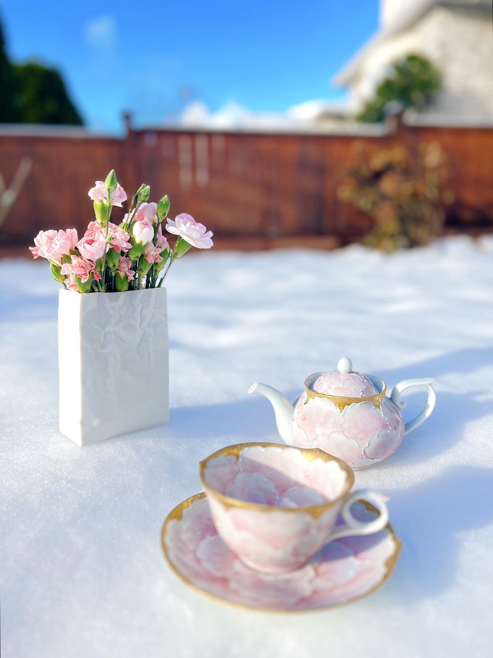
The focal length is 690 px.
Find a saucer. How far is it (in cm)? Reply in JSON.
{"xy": [275, 591], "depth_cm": 44.5}
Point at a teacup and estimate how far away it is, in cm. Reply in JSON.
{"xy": [282, 502], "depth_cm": 49.9}
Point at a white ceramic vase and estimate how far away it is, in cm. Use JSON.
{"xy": [112, 362], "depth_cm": 66.5}
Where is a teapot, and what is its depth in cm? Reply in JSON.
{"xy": [347, 414], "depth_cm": 60.8}
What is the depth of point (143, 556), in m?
0.522
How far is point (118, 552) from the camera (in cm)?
52.6
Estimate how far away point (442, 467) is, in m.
0.648
